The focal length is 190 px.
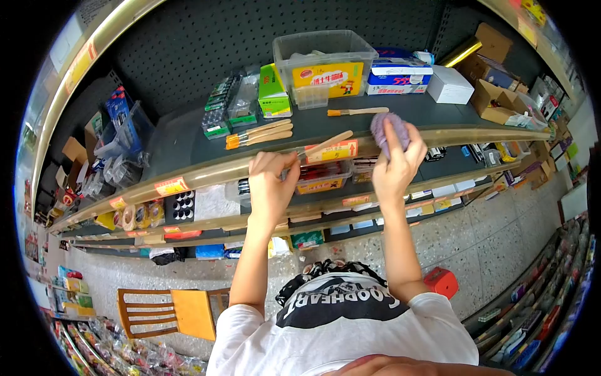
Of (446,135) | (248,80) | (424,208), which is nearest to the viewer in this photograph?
(446,135)

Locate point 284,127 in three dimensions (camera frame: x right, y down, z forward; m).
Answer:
(-0.049, -0.122, 0.353)

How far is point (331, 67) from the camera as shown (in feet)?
0.996

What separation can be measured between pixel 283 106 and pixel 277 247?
95.0 cm

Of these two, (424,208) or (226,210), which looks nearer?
(226,210)

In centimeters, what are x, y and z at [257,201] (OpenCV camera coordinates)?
(-8.2, 1.7, 29.4)

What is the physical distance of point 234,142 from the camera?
0.345 m

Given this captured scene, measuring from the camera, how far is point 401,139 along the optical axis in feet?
0.893

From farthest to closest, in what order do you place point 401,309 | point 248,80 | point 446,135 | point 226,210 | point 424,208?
point 424,208
point 226,210
point 248,80
point 446,135
point 401,309

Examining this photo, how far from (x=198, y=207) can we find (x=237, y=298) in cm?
47.0

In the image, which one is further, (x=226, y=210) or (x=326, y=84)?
(x=226, y=210)

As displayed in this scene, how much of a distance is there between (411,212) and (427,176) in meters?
0.726

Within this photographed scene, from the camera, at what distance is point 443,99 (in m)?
0.355

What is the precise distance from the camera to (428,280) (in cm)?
130.9

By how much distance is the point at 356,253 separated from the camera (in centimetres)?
141.5

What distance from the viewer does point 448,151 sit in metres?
0.644

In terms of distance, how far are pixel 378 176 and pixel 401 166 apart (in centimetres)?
4.5

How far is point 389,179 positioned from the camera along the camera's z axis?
11.31 inches

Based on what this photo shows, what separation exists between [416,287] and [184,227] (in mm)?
786

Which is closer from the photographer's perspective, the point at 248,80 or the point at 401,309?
the point at 401,309

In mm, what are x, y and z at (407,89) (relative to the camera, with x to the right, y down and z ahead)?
(234, -244, 371)

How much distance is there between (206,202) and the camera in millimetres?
665

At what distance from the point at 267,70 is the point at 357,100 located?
216mm
